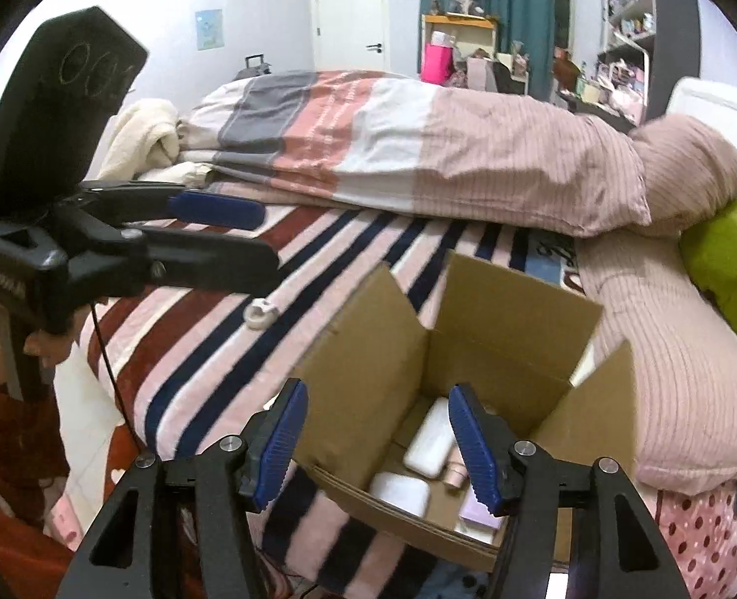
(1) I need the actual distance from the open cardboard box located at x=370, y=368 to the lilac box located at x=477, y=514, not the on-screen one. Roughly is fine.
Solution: about 159 millimetres
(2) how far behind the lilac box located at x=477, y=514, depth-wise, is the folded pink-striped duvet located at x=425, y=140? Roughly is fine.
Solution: about 314 millimetres
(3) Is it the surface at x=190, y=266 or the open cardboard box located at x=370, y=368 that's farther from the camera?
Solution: the open cardboard box located at x=370, y=368
